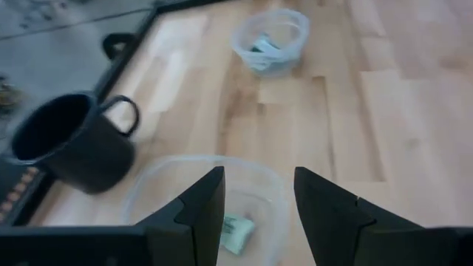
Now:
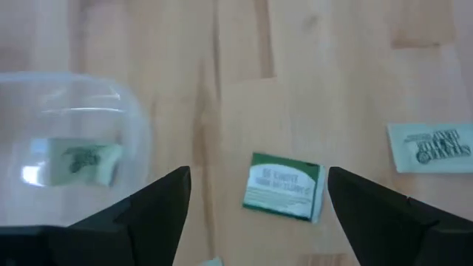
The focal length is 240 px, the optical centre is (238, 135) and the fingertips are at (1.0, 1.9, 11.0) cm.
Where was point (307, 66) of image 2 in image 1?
[414, 176]
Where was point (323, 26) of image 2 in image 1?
[424, 148]
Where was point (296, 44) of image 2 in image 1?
[402, 159]
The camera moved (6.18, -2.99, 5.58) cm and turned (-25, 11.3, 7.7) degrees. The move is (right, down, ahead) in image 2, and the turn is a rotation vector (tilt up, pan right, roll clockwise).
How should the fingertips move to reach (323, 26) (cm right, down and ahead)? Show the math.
Same point in image 1: (424, 148)
Lens distortion: small
Without the rotation = (424, 148) rotated by (25, -11.3, -7.7) degrees = (363, 22)
Disparity in x = 363 − 323 = 40 px
Pixels from centre = 363 − 238 = 125 px
Depth = (focal length × move right − pixels from centre × move ahead) ÷ disparity = (240 × 6.18 − 125 × 5.58) ÷ 40 = (1483.2 − 697.5) ÷ 40 = 785.7 ÷ 40 = 19.6 cm
Right of the camera = (x − centre x) × depth ÷ focal length = (323 − 238) × 19.6 ÷ 240 = 6.9 cm
Down from the camera = (y − centre y) × depth ÷ focal length = (26 − 135) × 19.6 ÷ 240 = -8.9 cm
From the fingertips = (right, down, depth) − fingertips = (6.9, -8.9, 19.6) − (1.0, 1.9, 11.0) = (5.9, -10.8, 8.6) cm
Would the fingertips close on that exact spot? no
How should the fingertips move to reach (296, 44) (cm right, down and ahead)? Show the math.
Same point in image 1: (402, 159)
Lens distortion: small
Without the rotation = (402, 159) rotated by (25, -11.3, -7.7) degrees = (343, 35)
Disparity in x = 343 − 296 = 47 px
Pixels from centre = 343 − 238 = 105 px
Depth = (focal length × move right − pixels from centre × move ahead) ÷ disparity = (240 × 6.18 − 105 × 5.58) ÷ 47 = (1483.2 − 585.9) ÷ 47 = 897.3 ÷ 47 = 19.1 cm
Right of the camera = (x − centre x) × depth ÷ focal length = (296 − 238) × 19.1 ÷ 240 = 4.6 cm
Down from the camera = (y − centre y) × depth ÷ focal length = (44 − 135) × 19.1 ÷ 240 = -7.2 cm
From the fingertips = (right, down, depth) − fingertips = (4.6, -7.2, 19.1) − (1.0, 1.9, 11.0) = (3.6, -9.1, 8.1) cm
Would the fingertips close on that exact spot? no
